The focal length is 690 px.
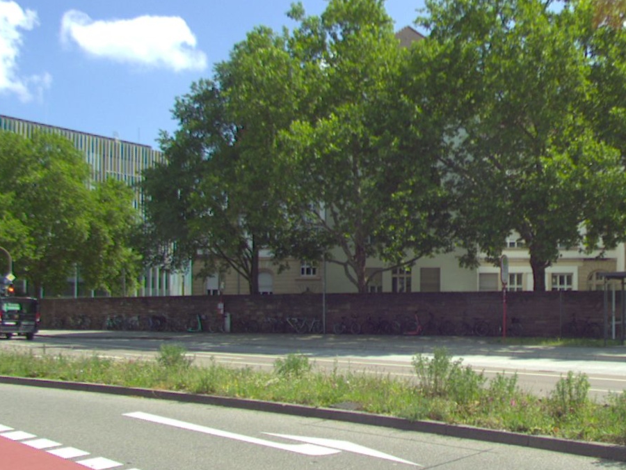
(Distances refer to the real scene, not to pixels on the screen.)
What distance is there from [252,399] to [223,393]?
95 centimetres

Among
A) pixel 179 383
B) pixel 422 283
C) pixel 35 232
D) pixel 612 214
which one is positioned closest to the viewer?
pixel 179 383

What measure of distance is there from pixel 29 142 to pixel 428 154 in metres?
42.2

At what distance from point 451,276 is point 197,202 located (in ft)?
63.7

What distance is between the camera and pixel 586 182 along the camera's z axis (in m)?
24.8

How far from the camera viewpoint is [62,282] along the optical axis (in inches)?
2357

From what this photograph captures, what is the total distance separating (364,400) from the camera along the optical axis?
892 centimetres

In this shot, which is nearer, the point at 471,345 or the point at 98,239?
the point at 471,345

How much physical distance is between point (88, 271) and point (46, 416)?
54.7m

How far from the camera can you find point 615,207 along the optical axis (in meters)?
26.8

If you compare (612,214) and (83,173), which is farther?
(83,173)

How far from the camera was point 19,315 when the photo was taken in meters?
38.8

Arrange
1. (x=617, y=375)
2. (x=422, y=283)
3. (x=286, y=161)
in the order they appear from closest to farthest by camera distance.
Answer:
(x=617, y=375) < (x=286, y=161) < (x=422, y=283)

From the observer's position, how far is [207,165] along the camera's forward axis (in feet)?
130

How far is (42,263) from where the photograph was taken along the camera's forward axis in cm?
6470

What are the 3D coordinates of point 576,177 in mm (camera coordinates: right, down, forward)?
(10092, -2168, 25619)

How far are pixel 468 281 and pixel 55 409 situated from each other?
1534 inches

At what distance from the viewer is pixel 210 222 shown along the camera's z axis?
35.5 metres

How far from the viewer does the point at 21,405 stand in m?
10.6

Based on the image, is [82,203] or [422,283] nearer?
[422,283]

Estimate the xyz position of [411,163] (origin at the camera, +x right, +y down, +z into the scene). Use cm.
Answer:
(412, -285, 2870)

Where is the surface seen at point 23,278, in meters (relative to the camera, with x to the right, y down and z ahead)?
(-22.67, 3.51, 59.38)

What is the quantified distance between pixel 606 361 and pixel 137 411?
1483 centimetres
